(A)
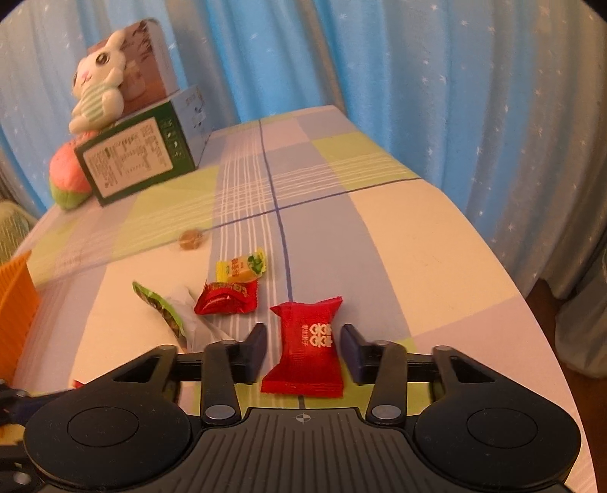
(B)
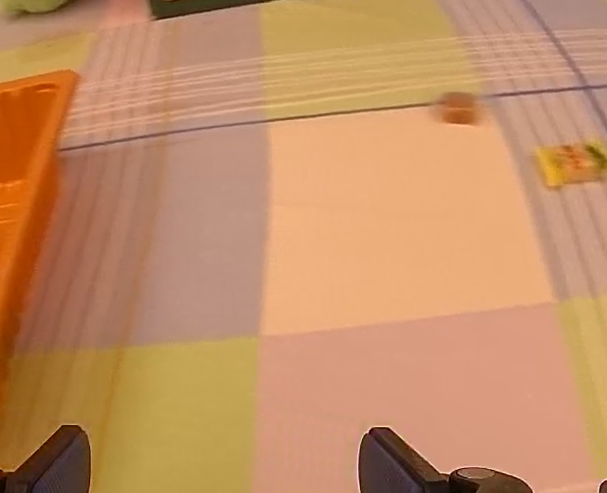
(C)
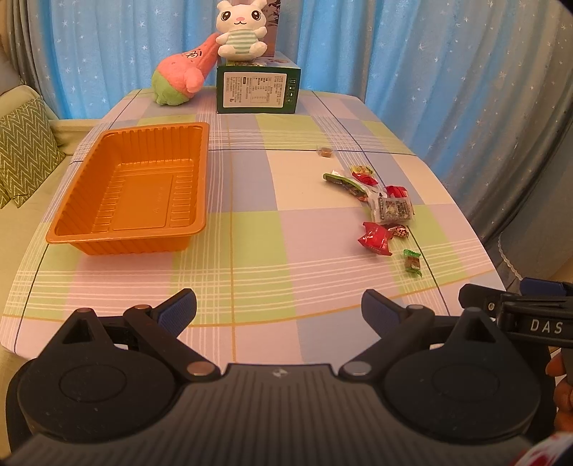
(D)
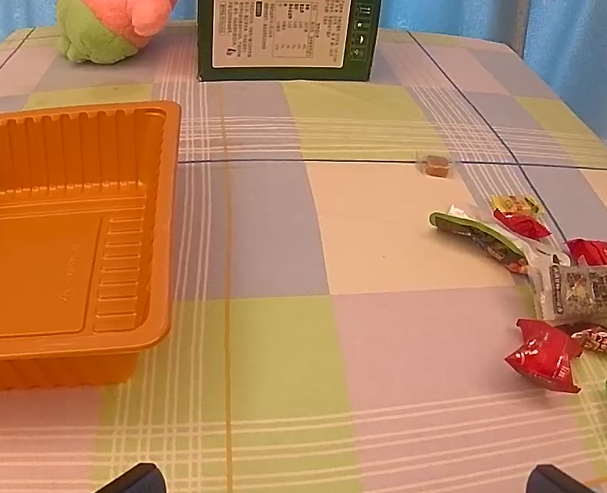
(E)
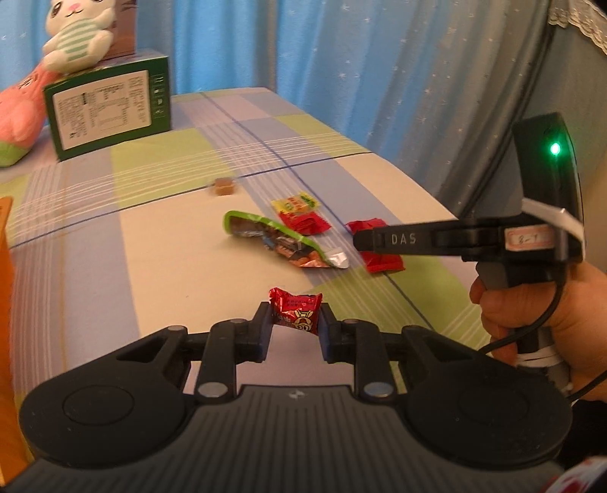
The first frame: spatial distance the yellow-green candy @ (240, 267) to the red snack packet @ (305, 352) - 4.0 inches.
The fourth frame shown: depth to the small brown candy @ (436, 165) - 21.6 inches.
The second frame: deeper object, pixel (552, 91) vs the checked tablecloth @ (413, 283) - Pixel (552, 91).
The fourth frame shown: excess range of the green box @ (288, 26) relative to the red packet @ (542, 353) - 11.7 inches.
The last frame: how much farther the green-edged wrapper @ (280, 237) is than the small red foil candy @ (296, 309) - 3.7 inches.
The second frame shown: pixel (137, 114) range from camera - 19.1 inches.
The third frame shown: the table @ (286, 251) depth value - 14.3 inches.
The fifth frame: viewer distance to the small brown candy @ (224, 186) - 12.3 inches.
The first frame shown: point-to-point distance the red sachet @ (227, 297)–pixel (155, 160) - 12.9 inches.
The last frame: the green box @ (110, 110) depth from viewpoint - 12.9 inches.
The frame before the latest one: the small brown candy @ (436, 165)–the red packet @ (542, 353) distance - 10.0 inches.
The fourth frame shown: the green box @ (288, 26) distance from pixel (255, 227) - 11.6 inches.
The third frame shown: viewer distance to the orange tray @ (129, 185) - 16.1 inches.
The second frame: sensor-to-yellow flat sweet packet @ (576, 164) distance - 15.2 inches.
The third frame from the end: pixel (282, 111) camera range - 25.8 inches.
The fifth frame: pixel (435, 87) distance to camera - 32.1 inches.
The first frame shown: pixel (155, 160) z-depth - 15.6 inches.
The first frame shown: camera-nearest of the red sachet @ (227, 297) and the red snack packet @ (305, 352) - The red snack packet.
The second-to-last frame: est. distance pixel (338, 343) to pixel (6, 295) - 9.5 inches.
